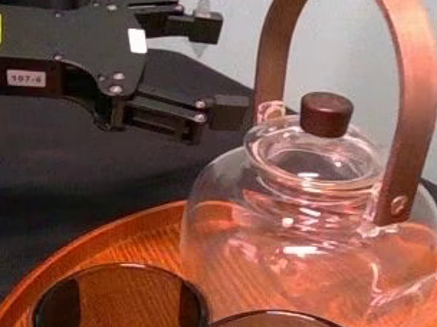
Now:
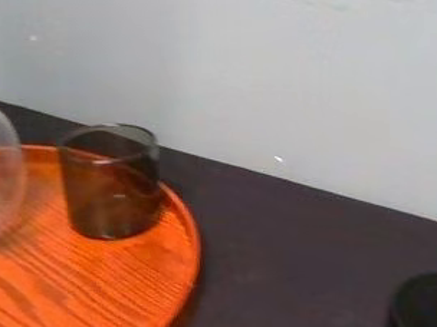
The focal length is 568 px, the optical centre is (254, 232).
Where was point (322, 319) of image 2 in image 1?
out of view
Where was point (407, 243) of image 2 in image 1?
out of view
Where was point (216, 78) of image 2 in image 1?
out of view
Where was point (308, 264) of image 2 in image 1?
out of view
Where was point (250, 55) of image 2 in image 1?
out of view
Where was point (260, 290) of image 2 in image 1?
out of view
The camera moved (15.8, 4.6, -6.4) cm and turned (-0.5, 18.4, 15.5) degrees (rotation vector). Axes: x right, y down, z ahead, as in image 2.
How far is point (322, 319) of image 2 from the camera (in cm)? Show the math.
Match in image 1: out of view, so can't triangulate
Depth ≈ 32.8 cm
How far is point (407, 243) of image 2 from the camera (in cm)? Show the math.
Match in image 1: out of view, so can't triangulate
Depth ≈ 40.4 cm
